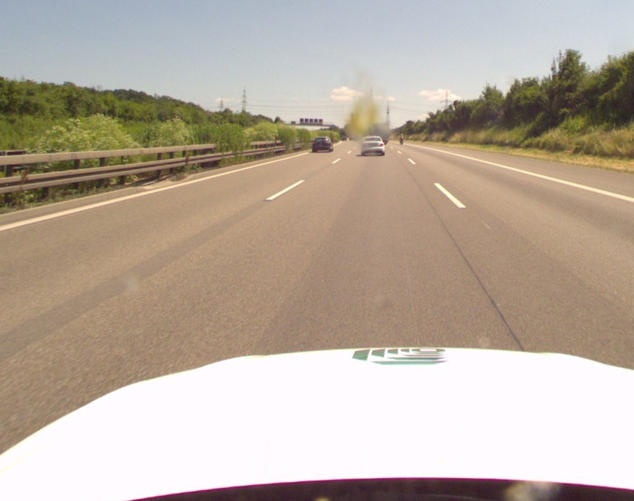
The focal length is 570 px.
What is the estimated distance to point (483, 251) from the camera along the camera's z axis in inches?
286

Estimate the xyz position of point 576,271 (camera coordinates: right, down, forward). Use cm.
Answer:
(286, 23, 610)

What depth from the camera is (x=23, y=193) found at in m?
12.6

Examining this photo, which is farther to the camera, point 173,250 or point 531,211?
point 531,211

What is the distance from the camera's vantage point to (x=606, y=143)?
30112mm

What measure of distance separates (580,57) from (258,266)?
51519mm

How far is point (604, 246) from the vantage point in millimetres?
7286

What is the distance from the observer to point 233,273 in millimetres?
6789

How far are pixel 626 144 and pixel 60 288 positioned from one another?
2932 cm

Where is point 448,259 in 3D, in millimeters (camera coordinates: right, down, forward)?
(1633, 93, 6933)

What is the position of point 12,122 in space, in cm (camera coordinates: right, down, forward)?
(-2655, -1153, 5309)

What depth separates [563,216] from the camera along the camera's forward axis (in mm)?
9936

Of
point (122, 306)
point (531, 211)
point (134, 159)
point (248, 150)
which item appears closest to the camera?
point (122, 306)

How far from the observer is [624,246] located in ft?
23.8

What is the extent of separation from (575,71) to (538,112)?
10.2m

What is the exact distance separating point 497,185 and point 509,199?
12.5 ft

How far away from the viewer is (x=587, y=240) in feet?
25.4

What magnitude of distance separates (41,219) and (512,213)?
9.09 metres

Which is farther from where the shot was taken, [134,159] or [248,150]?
[248,150]

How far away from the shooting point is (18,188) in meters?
12.6

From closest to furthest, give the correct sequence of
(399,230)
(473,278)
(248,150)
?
(473,278) < (399,230) < (248,150)

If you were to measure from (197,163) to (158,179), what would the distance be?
290cm
